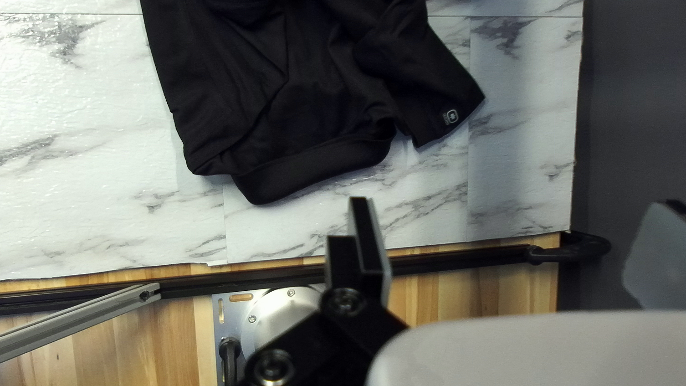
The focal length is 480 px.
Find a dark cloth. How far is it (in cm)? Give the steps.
Position in the image: (306, 64)
Opposite edges: (164, 93), (425, 8)
Size in the image = √((425 - 164)² + (93 - 8)²) = 274 px
Physical size ≈ 30.0 cm
Depth = focal length · physical size / size in the image = 480 · 30.0 / 274 = 52.6 cm
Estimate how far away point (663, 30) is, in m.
0.539
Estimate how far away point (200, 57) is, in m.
0.503
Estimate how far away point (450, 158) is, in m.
0.597
